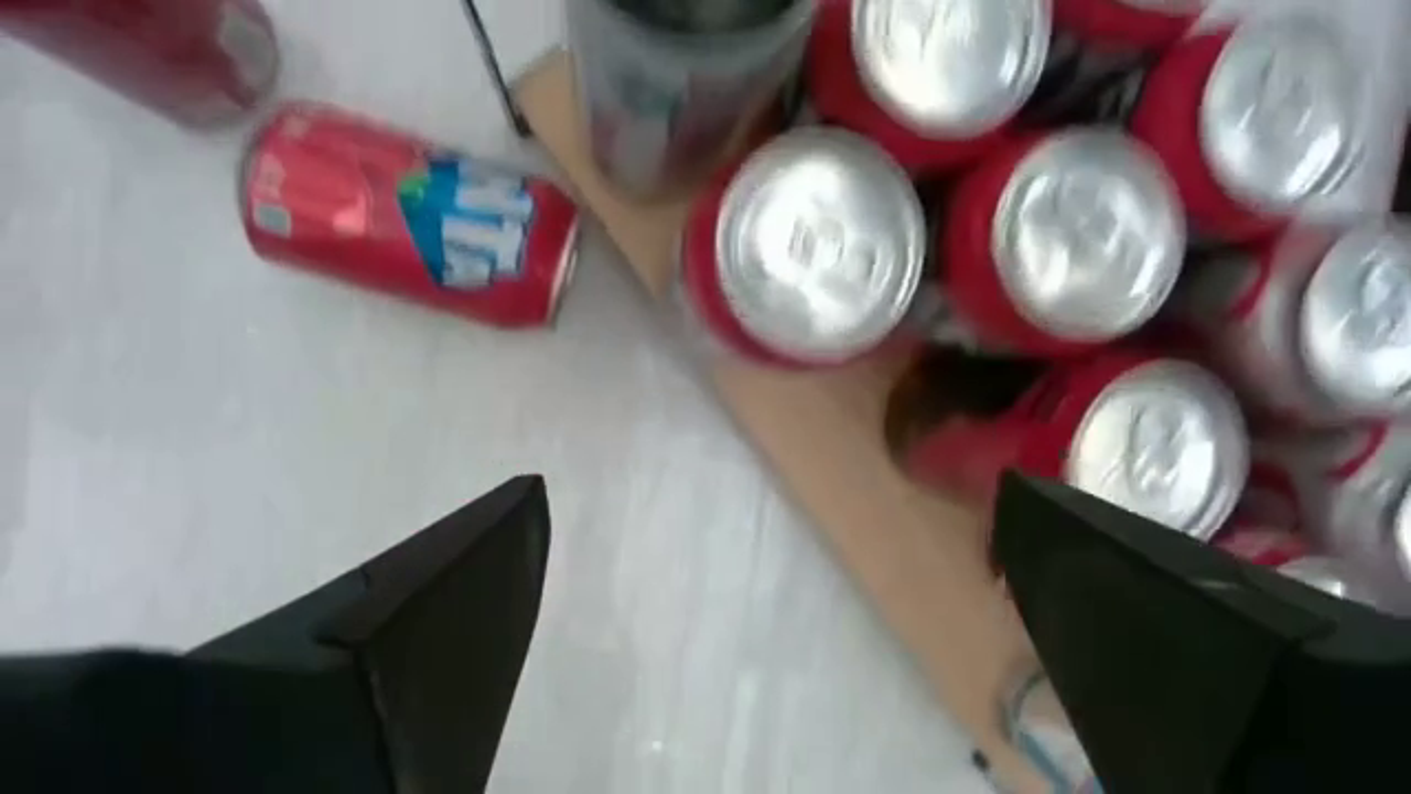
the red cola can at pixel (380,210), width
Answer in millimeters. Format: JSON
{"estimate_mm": 58}
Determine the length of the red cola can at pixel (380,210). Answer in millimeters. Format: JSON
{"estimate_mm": 121}
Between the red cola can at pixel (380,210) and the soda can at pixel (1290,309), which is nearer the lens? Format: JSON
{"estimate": "soda can"}
